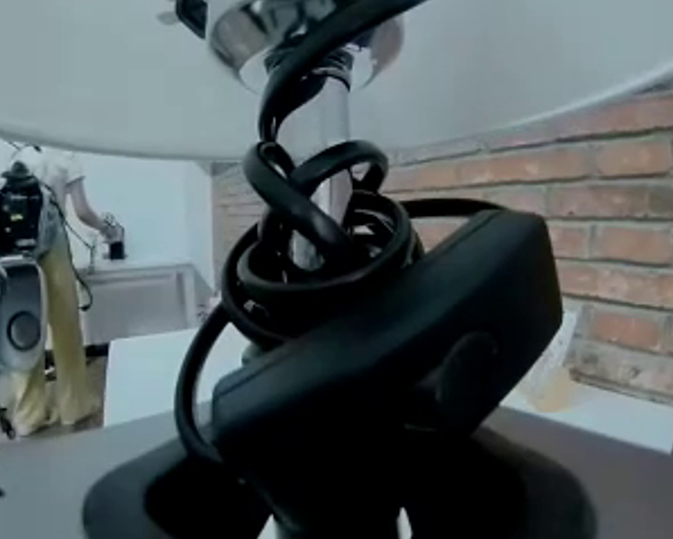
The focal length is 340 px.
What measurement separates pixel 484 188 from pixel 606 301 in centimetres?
27.2

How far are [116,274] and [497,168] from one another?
5.995ft

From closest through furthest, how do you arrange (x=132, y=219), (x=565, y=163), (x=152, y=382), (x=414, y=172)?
(x=565, y=163), (x=152, y=382), (x=414, y=172), (x=132, y=219)

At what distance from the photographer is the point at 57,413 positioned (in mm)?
1384

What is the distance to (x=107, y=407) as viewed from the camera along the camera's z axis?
0.43 m

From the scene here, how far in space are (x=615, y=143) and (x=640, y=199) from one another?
8.5cm

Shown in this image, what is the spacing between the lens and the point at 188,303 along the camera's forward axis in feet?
6.20

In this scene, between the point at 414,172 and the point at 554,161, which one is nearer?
the point at 554,161

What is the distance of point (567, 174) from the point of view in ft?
1.41

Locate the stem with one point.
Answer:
(335, 118)

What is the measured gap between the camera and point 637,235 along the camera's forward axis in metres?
0.36

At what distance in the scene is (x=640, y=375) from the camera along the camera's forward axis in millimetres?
375

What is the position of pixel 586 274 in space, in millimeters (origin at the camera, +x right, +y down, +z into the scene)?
(361, 16, 431)

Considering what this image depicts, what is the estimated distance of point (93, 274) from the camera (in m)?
1.58

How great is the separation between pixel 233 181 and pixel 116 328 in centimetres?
128.7

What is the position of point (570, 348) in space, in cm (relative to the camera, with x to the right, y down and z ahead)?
(35.5, 13.1, 46.3)

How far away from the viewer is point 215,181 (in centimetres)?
215.2
